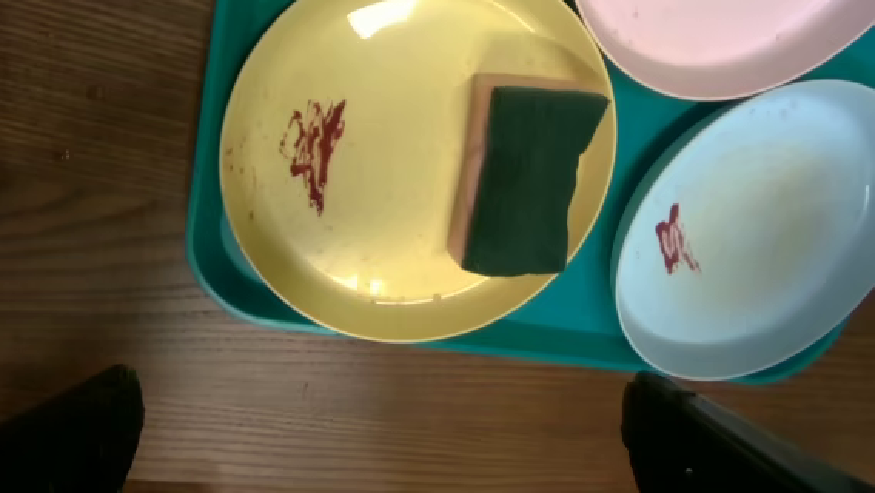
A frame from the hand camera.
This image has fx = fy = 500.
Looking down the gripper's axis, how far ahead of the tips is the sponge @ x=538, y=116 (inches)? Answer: I'd say 5.6 in.
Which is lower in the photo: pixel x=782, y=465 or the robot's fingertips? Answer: In the photo, pixel x=782, y=465 appears lower than the robot's fingertips.
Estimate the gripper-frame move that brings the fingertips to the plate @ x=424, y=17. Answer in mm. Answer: Move 19 mm to the right, 54 mm up and 170 mm forward.
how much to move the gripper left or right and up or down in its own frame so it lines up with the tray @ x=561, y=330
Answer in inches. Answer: Aligning the claw with the tray @ x=561, y=330 in the gripper's own frame takes 4.3 in to the right and 4.9 in down.
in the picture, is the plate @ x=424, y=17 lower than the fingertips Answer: No.
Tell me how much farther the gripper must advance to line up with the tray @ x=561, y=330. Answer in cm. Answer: Roughly 17.4 cm ahead of the tips.
